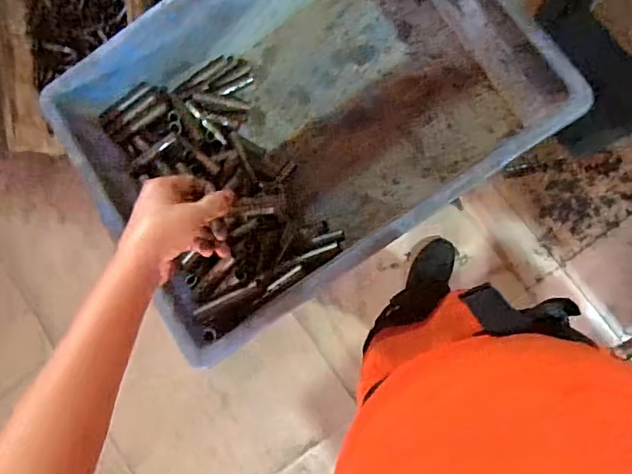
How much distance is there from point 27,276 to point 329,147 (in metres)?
1.314

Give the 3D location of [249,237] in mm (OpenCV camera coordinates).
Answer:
(-76, -2, 595)

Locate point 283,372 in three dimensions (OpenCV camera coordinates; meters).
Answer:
(-0.083, 0.349, 1.396)

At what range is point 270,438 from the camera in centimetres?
141.5

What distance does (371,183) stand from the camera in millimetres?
684

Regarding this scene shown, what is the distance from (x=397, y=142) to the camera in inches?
26.56

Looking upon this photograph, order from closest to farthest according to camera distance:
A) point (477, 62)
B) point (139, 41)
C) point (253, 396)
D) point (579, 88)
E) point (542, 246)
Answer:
point (579, 88)
point (139, 41)
point (477, 62)
point (542, 246)
point (253, 396)

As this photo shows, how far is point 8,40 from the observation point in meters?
1.238

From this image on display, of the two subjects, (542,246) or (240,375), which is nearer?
(542,246)

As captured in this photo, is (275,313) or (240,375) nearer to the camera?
(275,313)

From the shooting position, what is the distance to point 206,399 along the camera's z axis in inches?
56.39

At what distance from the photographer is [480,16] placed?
547mm

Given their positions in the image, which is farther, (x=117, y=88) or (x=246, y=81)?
(x=246, y=81)

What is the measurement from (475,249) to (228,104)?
81.3 centimetres

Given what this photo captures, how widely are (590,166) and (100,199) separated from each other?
1.138 meters

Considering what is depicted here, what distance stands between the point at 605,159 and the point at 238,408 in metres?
1.130

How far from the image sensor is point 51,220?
5.210 ft

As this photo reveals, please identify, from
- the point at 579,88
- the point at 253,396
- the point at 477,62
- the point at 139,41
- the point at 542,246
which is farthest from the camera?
the point at 253,396

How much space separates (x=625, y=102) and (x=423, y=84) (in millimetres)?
793

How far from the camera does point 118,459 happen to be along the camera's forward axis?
1.440 metres

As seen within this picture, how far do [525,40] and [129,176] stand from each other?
466 mm

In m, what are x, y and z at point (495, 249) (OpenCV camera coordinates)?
(0.448, 0.027, 1.283)

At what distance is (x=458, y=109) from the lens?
2.152 feet
